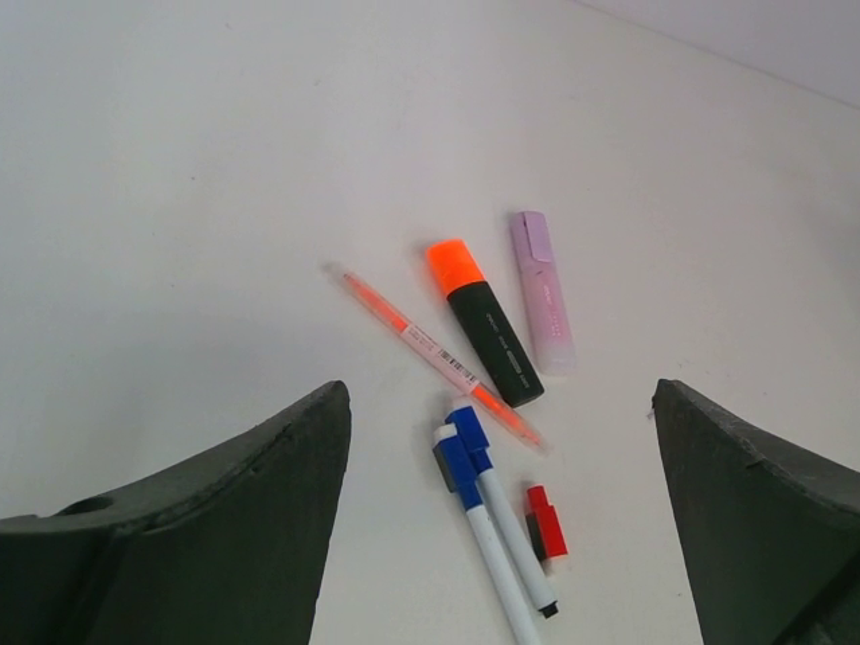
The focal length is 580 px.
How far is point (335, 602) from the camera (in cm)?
23.6
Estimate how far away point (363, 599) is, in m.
0.240
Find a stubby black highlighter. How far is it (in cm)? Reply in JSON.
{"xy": [473, 305], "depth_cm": 32.5}
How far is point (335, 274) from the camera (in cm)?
32.0
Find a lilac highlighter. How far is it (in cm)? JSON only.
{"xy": [552, 348], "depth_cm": 33.9}
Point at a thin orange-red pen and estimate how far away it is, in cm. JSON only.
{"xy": [442, 362], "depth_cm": 31.1}
